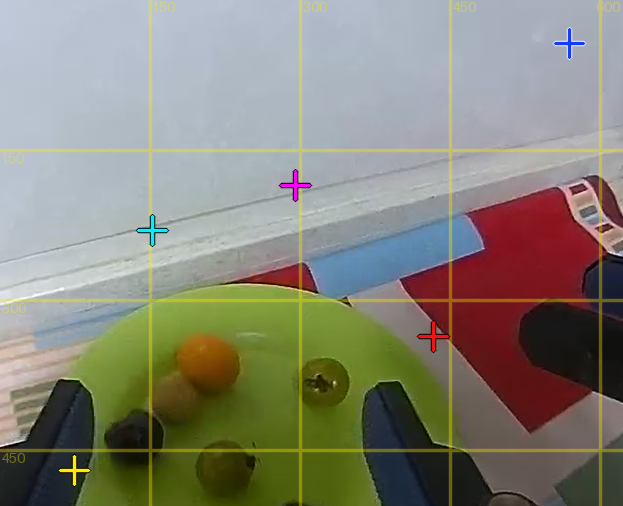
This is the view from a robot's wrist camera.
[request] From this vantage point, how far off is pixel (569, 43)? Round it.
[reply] 0.45 m
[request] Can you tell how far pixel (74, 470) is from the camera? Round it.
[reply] 0.10 m
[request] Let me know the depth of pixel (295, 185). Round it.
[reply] 0.39 m
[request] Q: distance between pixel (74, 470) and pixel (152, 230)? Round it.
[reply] 0.26 m
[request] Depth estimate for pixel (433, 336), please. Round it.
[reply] 0.39 m
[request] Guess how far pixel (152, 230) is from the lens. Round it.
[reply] 0.35 m
